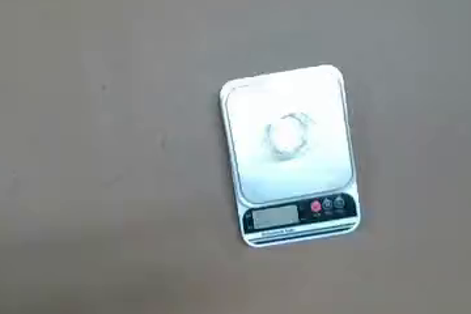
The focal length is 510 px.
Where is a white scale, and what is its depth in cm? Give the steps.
Position in the image: (287, 119)
Endpoints: (279, 73), (305, 239)
Apparent size = √((305 - 279)² + (239 - 73)²) = 168 px
Actual size ≈ 20.2 cm
Distance = focal length · actual size / apparent size = 510 · 20.2 / 168 = 61.3 cm
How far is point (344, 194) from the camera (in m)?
0.61
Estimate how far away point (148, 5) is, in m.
0.61
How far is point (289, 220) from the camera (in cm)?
62.0
